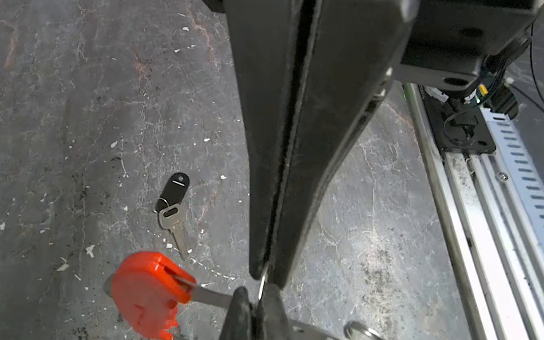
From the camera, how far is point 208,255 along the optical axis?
333 mm

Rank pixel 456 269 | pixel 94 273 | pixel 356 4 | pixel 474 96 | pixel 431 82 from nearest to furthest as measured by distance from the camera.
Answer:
pixel 356 4
pixel 431 82
pixel 94 273
pixel 456 269
pixel 474 96

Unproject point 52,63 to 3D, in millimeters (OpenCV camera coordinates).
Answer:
(-293, -134, 421)

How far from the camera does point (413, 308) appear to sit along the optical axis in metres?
0.334

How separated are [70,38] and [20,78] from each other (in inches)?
3.37

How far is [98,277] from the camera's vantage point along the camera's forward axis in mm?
313

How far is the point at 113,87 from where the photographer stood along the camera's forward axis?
0.413 m

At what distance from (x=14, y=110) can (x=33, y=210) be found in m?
0.135

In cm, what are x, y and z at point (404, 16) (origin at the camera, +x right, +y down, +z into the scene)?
(2.8, -3.1, 7.0)

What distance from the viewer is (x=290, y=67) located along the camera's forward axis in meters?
0.080

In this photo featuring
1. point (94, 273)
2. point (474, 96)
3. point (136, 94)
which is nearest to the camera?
point (94, 273)

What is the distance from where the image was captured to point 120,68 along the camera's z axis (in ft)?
1.412

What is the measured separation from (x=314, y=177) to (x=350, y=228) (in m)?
0.291

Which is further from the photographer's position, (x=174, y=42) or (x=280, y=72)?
(x=174, y=42)

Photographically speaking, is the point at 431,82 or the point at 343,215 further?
the point at 343,215

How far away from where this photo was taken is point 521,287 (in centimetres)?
35.6

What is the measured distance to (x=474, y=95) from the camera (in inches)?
17.95

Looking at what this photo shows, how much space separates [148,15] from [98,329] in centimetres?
39.7

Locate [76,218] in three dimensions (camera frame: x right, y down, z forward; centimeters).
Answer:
(-19.4, 4.3, 33.4)

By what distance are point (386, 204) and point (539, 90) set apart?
32.0cm

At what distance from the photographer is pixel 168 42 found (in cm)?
46.4

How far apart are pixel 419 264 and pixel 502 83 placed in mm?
305
